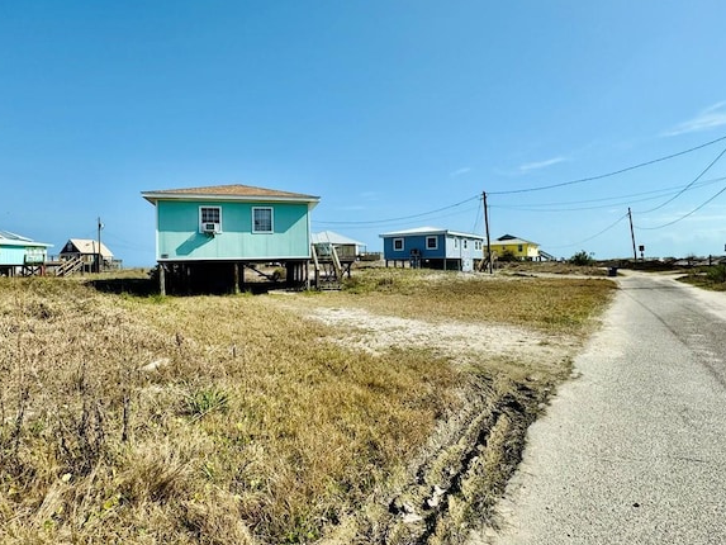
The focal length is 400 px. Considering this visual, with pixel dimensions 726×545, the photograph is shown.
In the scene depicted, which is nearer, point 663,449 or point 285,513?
point 285,513

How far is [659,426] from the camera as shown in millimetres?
4101

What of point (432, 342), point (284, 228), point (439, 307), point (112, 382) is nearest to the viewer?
point (112, 382)

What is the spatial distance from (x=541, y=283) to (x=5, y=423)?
88.4 ft

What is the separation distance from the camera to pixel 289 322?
10.1 m

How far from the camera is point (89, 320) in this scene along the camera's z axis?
26.9 ft

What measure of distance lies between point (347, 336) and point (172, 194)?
40.6ft

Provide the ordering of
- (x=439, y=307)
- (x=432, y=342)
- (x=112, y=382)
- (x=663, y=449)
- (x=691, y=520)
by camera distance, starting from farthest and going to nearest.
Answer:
(x=439, y=307) → (x=432, y=342) → (x=112, y=382) → (x=663, y=449) → (x=691, y=520)

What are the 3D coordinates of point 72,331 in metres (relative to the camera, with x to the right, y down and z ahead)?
(-5.15, 1.04, 7.21)

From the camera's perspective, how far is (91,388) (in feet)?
15.0

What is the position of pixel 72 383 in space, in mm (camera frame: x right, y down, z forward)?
(-3349, 1279, 4708)

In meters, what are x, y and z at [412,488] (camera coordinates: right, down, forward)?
(0.39, 1.69, 3.17)

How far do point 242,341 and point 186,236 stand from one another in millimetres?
12000

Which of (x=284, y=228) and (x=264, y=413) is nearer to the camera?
(x=264, y=413)

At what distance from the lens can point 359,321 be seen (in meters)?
11.2

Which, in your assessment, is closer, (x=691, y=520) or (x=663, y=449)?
(x=691, y=520)

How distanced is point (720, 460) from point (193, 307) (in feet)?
38.9

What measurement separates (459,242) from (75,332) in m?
37.6

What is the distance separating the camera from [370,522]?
109 inches

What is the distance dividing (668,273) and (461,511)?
47.6 meters

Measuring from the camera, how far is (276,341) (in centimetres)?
776

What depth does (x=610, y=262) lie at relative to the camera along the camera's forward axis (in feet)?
200

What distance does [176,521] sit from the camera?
2608 millimetres
